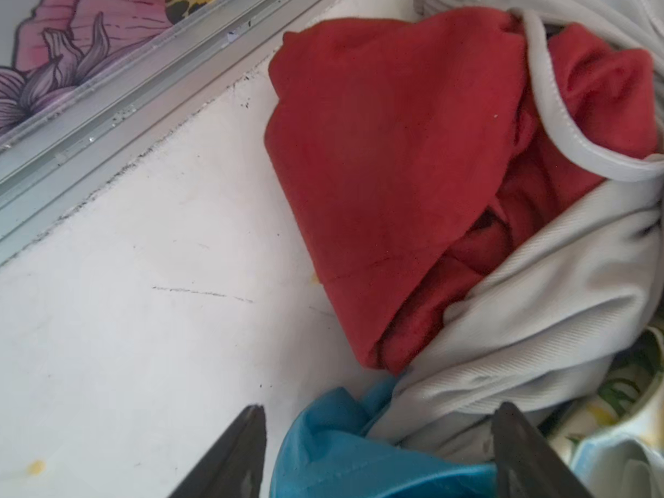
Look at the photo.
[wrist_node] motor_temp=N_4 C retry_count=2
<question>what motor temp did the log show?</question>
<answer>N_4 C</answer>
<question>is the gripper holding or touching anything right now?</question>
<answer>the dark fingers are open and right by the blue and grey material, but it's not clear whether they're touching it.</answer>
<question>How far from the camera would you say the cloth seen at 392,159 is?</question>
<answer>Approx. 12.6 cm</answer>
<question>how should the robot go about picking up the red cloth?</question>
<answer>pinch a loose fold of it and lift slowly, since it's soft and lies tangled up with the grey fabric.</answer>
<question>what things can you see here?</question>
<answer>there's a red cloth, some grey fabric, a bright blue item, a patterned item and a metal rail, on or around a white surface.</answer>
